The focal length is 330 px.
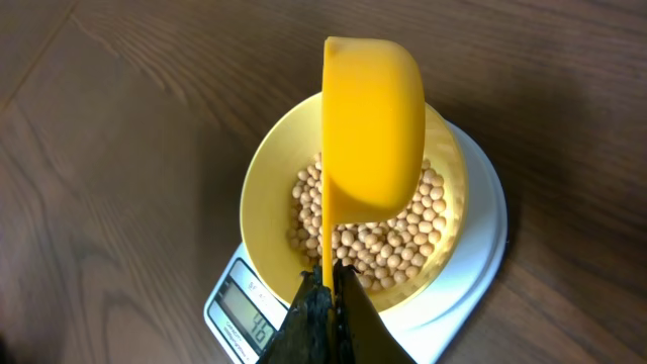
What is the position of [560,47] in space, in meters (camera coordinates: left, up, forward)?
(-0.160, 0.089, 0.217)

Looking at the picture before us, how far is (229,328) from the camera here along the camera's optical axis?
0.24m

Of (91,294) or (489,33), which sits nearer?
(489,33)

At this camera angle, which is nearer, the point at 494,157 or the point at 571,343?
the point at 571,343

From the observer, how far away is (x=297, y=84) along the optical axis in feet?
1.03

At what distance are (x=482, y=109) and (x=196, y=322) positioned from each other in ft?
0.93

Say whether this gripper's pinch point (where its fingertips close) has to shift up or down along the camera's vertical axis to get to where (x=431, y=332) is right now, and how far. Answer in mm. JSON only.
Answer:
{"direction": "down", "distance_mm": 48}

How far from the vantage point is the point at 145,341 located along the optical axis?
299 millimetres

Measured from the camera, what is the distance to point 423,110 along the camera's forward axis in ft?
0.33

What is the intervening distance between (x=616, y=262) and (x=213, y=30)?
1.434ft

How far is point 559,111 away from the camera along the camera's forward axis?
0.672ft

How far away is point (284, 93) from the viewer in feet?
1.04

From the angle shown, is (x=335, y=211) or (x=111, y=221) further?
(x=111, y=221)

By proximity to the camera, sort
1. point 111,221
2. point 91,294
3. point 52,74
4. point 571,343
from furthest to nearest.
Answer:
point 52,74
point 111,221
point 91,294
point 571,343

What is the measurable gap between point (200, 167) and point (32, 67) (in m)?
0.60

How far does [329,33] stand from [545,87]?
191 mm

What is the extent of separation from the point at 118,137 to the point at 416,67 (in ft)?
1.44

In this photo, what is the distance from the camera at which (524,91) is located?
0.715ft

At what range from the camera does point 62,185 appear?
0.46 metres

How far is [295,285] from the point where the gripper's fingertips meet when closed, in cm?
7.6

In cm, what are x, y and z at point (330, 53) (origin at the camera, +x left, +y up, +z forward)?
(-0.3, 3.9, 10.1)

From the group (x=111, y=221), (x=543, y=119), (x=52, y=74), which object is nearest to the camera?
(x=543, y=119)

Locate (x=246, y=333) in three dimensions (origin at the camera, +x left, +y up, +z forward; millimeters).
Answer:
(54, -110, 236)

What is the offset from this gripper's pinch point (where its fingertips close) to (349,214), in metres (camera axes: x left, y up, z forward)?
(-0.009, 0.025, 0.002)

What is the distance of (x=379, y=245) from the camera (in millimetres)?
178

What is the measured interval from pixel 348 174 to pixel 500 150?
0.16 meters

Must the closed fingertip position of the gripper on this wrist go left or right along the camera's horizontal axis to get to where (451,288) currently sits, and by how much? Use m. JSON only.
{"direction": "right", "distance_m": 0.068}
